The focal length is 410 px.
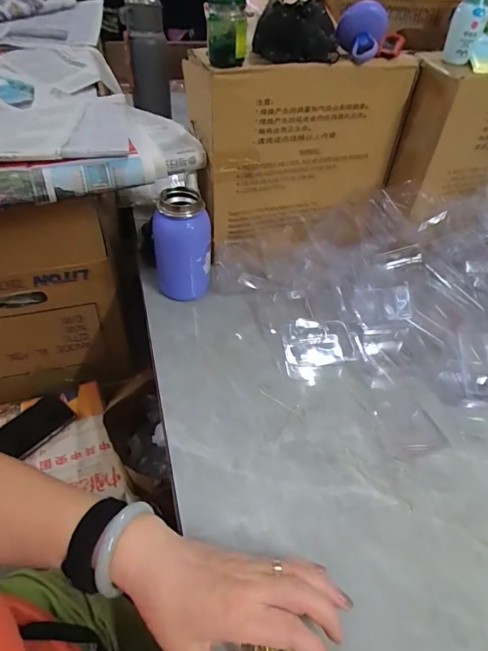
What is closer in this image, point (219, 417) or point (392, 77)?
point (219, 417)

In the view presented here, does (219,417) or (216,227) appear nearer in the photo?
(219,417)

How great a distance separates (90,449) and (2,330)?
25.4 centimetres

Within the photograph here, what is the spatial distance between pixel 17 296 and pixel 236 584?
573 mm

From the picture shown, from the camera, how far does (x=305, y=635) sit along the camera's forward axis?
0.277 m

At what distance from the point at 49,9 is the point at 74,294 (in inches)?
48.73

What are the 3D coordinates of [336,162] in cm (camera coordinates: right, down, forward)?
(13.6, -23.9, 59.7)

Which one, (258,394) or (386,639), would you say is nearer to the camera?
(386,639)

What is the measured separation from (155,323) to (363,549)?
0.356m

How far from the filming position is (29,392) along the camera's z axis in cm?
82.0

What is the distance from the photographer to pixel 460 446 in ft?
1.461

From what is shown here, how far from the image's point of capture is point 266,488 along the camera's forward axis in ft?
1.310

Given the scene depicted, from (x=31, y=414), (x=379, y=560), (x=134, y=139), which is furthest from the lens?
(x=31, y=414)

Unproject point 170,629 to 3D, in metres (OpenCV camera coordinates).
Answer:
(-0.049, 0.204, 0.273)

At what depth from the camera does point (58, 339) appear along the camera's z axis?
75.2 cm

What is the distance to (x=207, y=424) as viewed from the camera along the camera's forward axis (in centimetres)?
44.6

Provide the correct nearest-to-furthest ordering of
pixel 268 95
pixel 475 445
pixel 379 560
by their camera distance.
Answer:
pixel 379 560
pixel 475 445
pixel 268 95

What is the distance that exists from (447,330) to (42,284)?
0.610 m

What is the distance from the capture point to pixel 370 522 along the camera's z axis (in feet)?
1.254

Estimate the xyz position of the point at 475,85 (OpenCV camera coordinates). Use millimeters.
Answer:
(286, -297, 503)

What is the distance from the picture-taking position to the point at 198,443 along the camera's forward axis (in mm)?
424

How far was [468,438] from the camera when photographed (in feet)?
1.490

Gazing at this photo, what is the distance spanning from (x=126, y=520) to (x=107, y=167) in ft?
1.297
